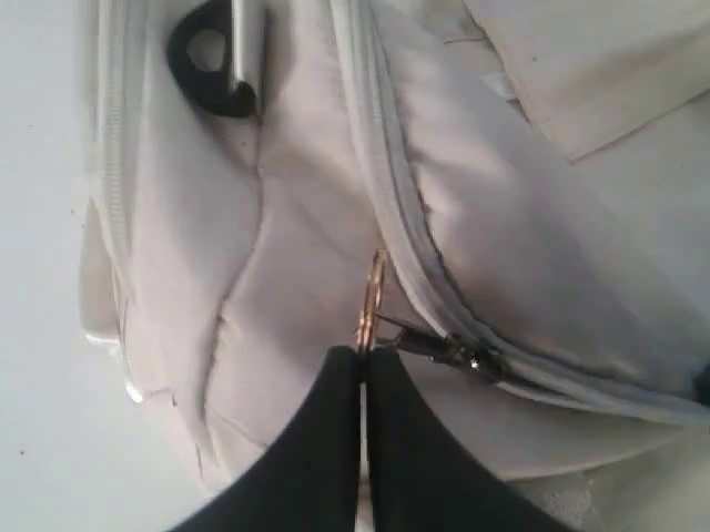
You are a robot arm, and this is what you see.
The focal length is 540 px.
Prompt: Depth check: which is nearer the camera, the spot at pixel (398,417) or the spot at pixel (94,464)?
Response: spot at pixel (398,417)

Prompt: Between the spot at pixel (178,509) and the spot at pixel (54,161), what's the distance in m? Digits only.
Response: 0.253

Prompt: In this picture, how far from the camera is the spot at pixel (378,391) in m? Digits only.
Response: 0.094

Prompt: Guess how far the spot at pixel (178,509) is from the lens. I need it in m. Digits only.
Response: 0.291

Prompt: Quick one: depth of the spot at pixel (54,161) in m? Digits only.
Response: 0.392

